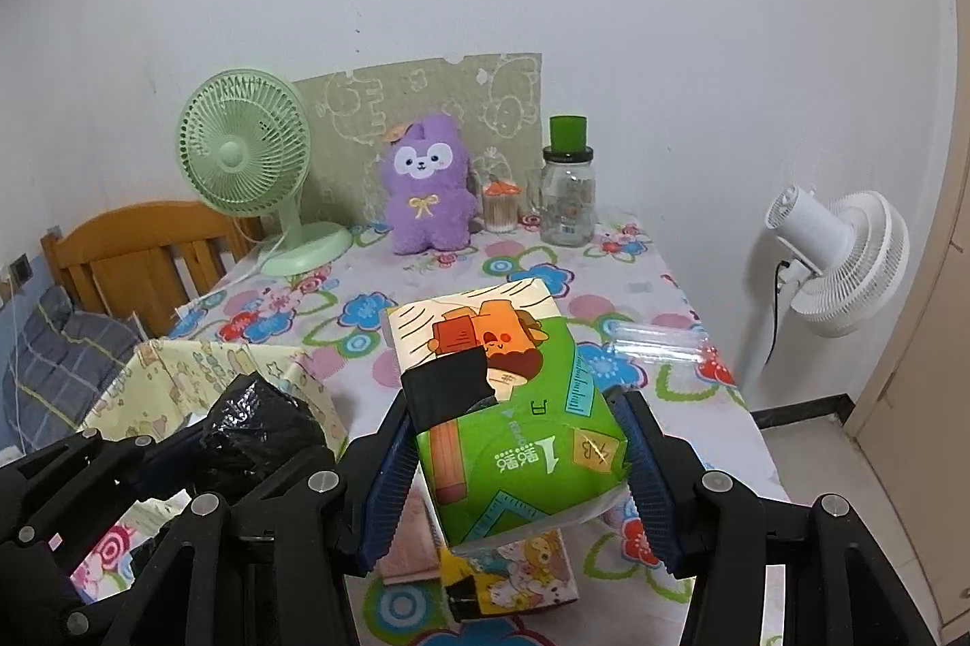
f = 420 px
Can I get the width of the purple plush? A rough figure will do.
5 inches

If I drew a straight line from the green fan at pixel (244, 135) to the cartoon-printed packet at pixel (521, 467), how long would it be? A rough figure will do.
21 inches

